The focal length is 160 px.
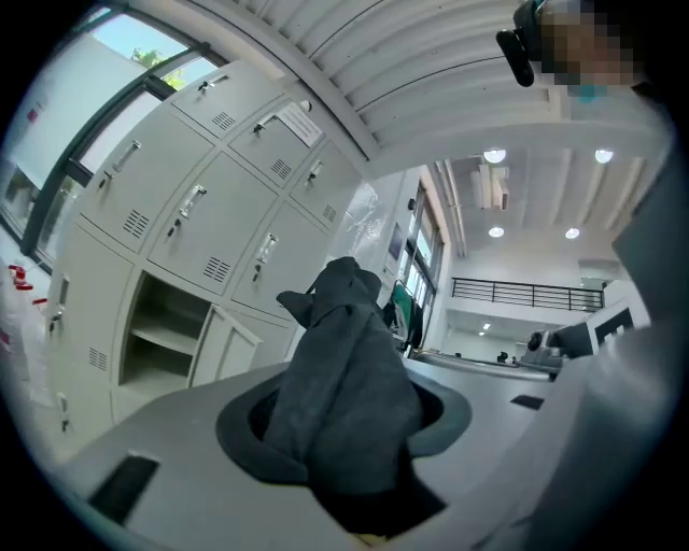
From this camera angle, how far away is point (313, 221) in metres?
0.677

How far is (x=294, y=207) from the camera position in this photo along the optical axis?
0.607 m

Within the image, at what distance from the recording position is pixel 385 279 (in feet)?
6.336

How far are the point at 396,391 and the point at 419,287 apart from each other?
13.146ft

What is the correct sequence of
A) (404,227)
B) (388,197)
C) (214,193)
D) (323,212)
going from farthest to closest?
(404,227) → (388,197) → (323,212) → (214,193)

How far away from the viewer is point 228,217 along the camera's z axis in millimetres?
443

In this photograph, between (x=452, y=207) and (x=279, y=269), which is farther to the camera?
(x=452, y=207)

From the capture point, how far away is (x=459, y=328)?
17.347 ft

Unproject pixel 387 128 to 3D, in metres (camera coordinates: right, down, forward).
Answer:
(0.451, -1.527, 1.337)

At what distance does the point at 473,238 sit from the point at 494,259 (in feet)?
3.445

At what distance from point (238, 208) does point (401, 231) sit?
6.865 feet

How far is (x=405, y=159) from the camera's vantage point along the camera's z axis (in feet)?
4.567

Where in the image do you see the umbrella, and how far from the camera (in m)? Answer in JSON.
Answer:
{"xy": [346, 377], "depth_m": 0.078}

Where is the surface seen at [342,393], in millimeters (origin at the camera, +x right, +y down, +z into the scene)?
(-1, 61, 72)

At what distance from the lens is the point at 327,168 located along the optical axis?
0.700 m

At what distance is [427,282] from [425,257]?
0.706m

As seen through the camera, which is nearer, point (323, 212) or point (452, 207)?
point (323, 212)

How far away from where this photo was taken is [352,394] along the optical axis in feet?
0.230

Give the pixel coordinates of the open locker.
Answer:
[166, 334]
